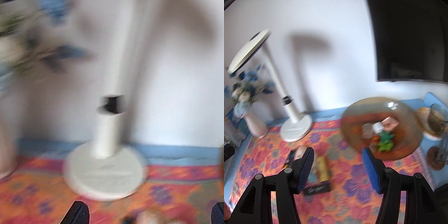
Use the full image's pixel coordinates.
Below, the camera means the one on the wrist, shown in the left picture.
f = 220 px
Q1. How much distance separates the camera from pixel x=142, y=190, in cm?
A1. 39.0 centimetres

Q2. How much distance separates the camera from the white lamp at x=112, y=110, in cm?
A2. 40.0 centimetres

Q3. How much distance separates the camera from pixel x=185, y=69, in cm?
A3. 46.6 centimetres

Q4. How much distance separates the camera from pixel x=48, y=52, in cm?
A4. 38.9 centimetres

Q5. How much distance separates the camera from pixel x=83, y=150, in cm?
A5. 45.0 centimetres

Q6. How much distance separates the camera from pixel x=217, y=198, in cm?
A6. 38.5 centimetres

